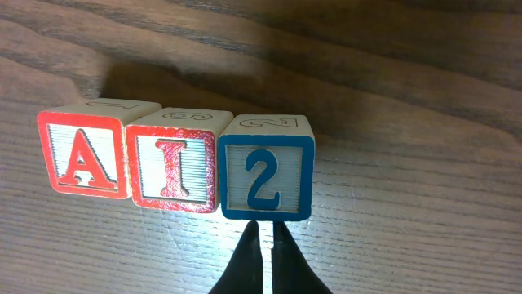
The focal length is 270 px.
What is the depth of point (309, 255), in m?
0.13
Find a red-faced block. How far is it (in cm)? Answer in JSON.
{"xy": [173, 135], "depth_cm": 8.2}
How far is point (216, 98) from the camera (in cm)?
10.8
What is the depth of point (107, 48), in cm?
10.6
